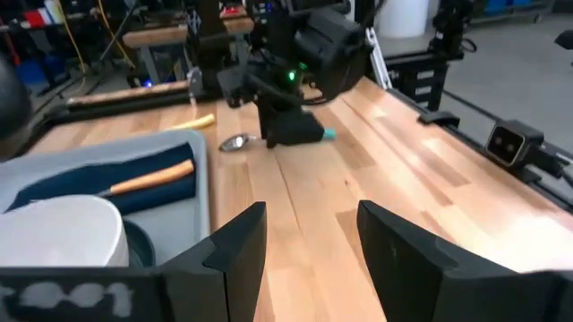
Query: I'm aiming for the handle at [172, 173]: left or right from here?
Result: left
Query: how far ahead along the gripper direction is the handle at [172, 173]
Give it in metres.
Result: 0.27m
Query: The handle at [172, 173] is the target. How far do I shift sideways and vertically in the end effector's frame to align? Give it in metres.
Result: left 0.17m, down 0.09m
